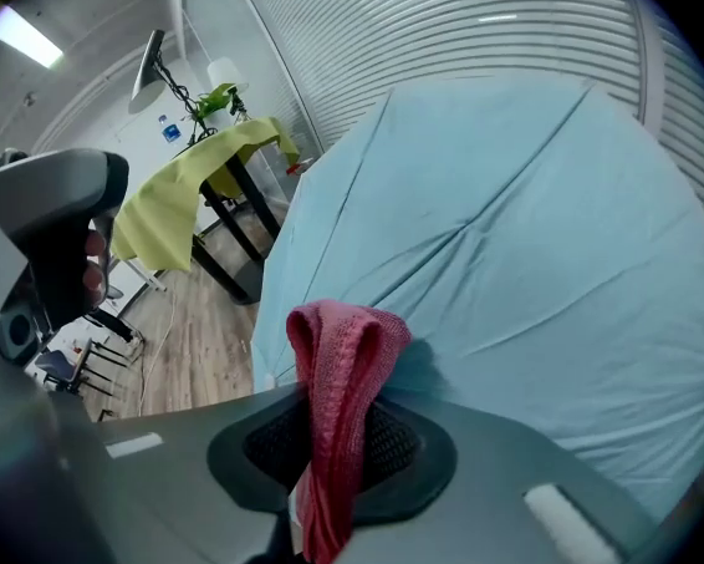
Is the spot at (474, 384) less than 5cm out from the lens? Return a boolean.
False
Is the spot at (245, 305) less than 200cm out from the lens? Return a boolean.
True
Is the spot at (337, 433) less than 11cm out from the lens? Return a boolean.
True
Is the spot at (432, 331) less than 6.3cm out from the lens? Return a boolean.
False
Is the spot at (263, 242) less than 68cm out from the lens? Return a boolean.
False
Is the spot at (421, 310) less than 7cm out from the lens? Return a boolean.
False
